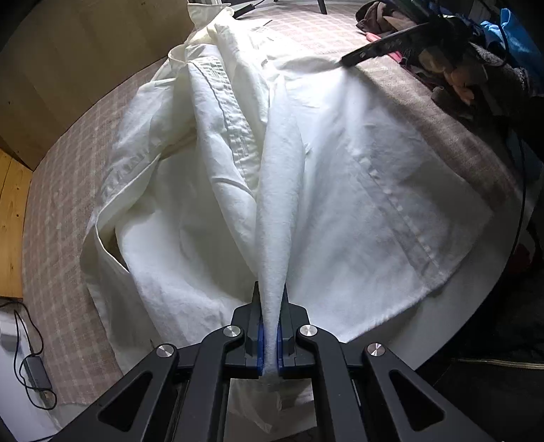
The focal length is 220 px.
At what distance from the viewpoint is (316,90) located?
0.21 meters

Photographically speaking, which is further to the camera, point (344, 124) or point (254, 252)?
point (344, 124)

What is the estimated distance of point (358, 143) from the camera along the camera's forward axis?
190 mm

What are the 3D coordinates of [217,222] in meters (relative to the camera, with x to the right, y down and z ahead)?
(-0.038, 0.001, 0.146)

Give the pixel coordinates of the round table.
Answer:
[451,316]

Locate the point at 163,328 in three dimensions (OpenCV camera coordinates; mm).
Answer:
(-72, 70, 118)

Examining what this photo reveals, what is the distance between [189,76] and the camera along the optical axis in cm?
14.5

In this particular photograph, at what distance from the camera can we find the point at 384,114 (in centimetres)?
20.4

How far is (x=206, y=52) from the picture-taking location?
166 millimetres

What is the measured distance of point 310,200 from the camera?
165 mm

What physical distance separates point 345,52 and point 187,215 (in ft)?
1.09

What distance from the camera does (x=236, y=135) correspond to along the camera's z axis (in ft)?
0.46

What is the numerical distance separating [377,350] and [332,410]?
0.03 metres

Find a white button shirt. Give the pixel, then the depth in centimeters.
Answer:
[221, 189], 12.6 centimeters

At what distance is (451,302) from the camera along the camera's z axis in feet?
0.45

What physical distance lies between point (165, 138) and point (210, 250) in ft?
0.36

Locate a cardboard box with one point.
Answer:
(80,62)

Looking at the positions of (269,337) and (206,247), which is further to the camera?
(206,247)

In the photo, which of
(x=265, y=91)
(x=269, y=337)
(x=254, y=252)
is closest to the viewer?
(x=269, y=337)

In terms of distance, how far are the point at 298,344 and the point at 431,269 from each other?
0.490 ft
